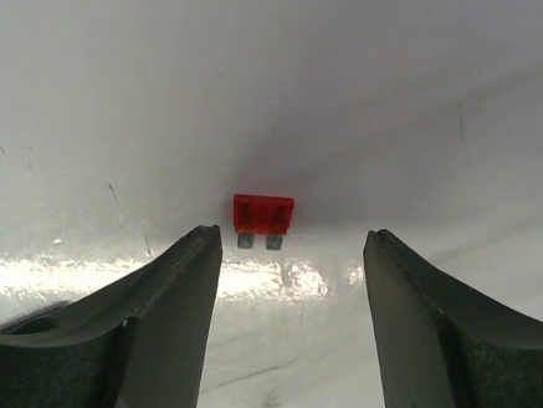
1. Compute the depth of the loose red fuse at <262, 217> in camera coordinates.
15.8 centimeters
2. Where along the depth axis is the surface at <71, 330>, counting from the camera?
7.4 centimeters
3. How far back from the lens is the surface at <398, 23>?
13.9 centimeters
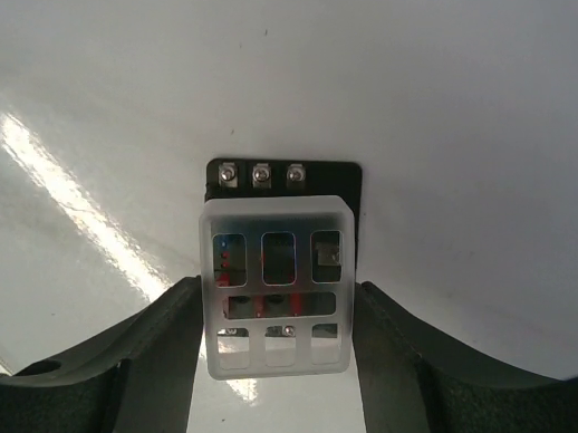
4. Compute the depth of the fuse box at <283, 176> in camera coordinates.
20.0 centimeters
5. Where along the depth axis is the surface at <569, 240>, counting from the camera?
21.1 centimeters
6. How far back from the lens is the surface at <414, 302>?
21.5 centimeters
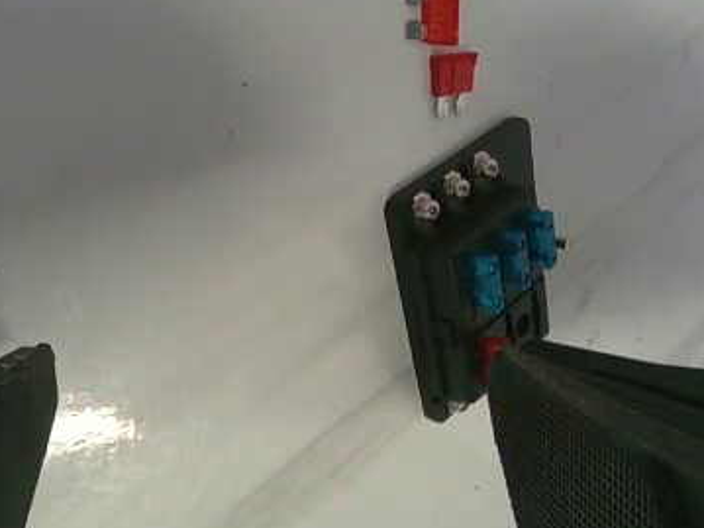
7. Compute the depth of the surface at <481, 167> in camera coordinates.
25.3 centimeters
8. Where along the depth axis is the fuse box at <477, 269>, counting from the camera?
23.7 centimeters
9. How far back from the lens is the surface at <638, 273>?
37.2 centimeters
